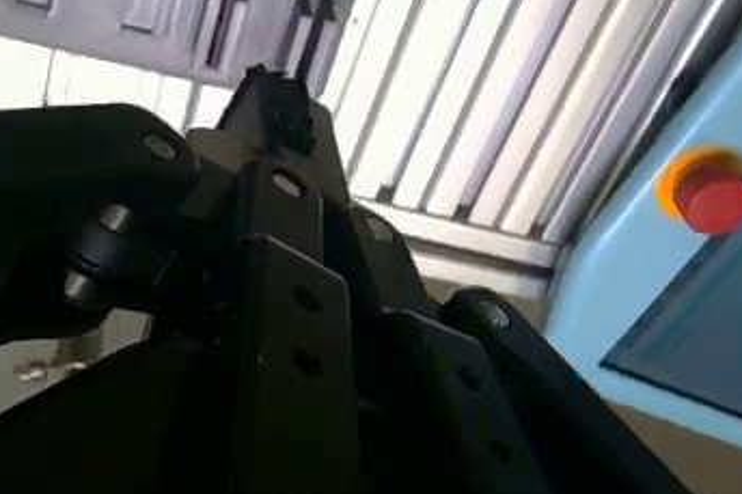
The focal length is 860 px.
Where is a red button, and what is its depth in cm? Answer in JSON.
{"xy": [717, 197], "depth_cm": 34.8}
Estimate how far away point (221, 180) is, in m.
0.121
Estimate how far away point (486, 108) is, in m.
0.382
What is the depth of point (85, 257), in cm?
10.6
